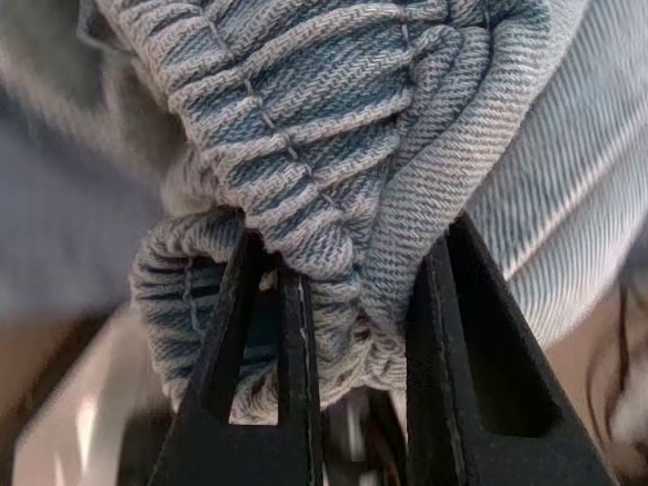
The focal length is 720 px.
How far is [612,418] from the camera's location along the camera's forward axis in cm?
129.4

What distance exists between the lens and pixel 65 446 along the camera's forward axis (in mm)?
597

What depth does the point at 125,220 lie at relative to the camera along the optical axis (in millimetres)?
286

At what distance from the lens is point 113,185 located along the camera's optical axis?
272 mm

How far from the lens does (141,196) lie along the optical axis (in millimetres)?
282

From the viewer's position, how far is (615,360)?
1.280 m

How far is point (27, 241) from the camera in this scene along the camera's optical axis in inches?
10.67

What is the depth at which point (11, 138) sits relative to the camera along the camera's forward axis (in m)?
0.245

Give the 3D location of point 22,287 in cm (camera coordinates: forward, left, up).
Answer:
(28.9, 12.3, -1.8)

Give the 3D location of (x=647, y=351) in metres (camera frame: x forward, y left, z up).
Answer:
(1.303, -0.566, -0.191)

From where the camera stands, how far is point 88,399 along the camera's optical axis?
1.968 feet

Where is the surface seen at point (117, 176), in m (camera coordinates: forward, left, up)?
(0.270, 0.078, 0.025)
